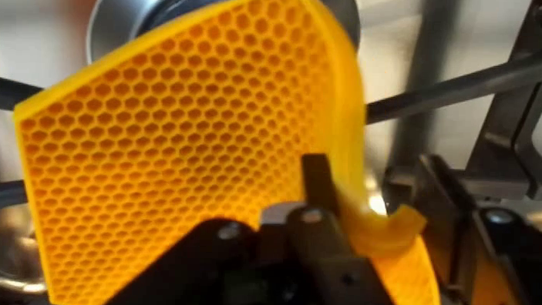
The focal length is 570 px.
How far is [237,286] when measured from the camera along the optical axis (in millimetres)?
117

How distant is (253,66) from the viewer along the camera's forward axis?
0.537ft

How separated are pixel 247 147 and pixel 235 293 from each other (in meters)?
0.070

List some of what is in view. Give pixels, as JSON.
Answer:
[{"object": "orange coaster", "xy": [184, 145]}]

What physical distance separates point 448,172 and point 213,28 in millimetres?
74

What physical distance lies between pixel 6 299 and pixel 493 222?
25.1 cm

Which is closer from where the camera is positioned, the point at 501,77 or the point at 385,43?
the point at 501,77

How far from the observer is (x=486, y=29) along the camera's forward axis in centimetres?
28.3

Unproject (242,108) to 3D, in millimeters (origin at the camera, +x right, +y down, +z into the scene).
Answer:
(-9, -13, 170)

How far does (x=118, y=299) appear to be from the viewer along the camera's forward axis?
100mm

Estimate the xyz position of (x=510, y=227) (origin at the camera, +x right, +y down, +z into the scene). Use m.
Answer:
(0.052, 0.016, 0.124)

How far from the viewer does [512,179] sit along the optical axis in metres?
0.256

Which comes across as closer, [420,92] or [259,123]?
[259,123]

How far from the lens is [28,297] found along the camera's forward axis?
0.953ft

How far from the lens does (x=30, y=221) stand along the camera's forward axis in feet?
0.915

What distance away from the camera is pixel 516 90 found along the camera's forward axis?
0.822ft

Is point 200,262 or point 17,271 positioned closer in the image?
point 200,262

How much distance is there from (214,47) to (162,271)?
0.237 feet
